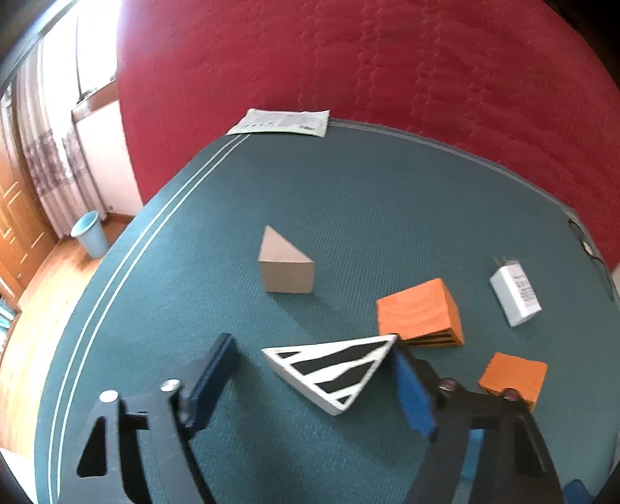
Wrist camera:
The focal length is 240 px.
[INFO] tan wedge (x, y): (285, 268)
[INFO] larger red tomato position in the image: No larger red tomato in view.
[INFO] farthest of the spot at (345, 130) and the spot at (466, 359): The spot at (345, 130).
